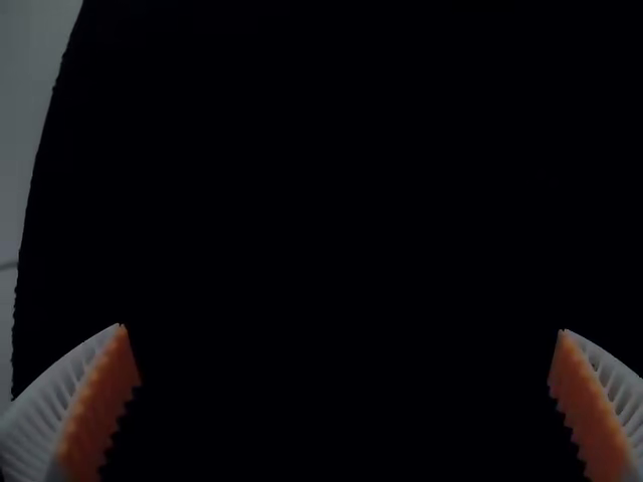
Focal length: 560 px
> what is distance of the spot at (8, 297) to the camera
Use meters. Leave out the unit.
0.261
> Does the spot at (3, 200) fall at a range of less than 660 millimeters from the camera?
Yes.
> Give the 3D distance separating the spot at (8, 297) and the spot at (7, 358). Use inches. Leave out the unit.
1.5
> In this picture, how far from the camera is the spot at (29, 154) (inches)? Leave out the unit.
12.1
